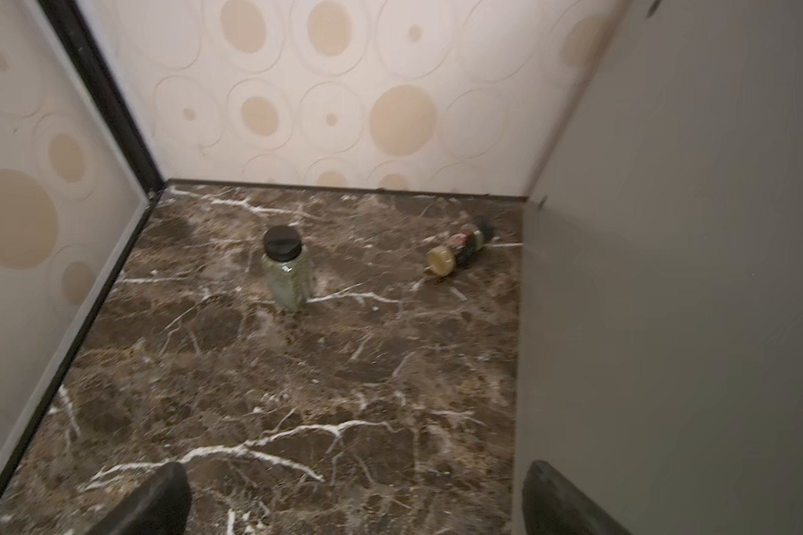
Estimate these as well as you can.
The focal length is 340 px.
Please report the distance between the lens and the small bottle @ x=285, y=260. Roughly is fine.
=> Estimated at 37 cm.
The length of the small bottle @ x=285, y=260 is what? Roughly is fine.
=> 11 cm end to end.
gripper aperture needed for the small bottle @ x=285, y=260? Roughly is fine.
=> Close to 6 cm.
